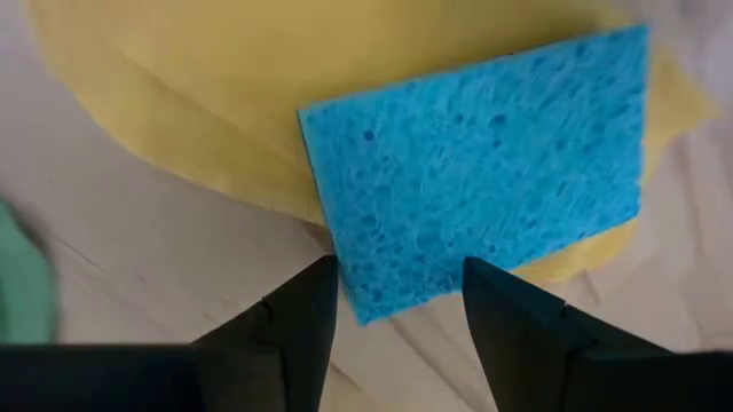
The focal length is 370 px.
Operator: am I lined up on the yellow cloth at pixel (230, 92) to within 2 in
True or false?
Robot: False.
